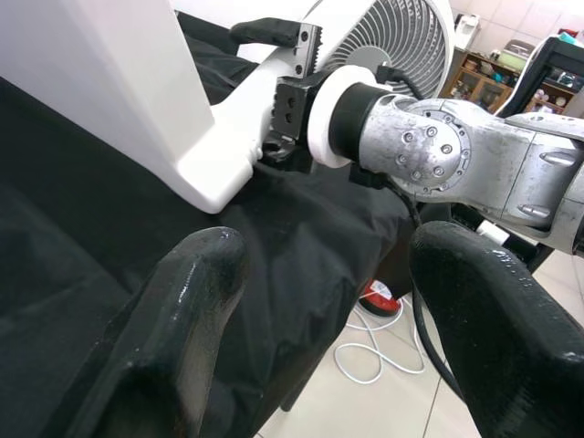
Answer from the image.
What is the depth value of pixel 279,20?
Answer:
~24.1 cm
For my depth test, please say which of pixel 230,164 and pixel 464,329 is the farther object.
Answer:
pixel 230,164
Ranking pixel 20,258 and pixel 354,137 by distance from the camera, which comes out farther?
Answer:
pixel 354,137
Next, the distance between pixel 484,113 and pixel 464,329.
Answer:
~14.7 cm
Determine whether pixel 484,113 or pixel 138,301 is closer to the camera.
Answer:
pixel 138,301
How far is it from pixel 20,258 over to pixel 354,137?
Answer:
~18.1 cm
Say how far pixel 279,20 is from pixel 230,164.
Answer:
~10.0 cm
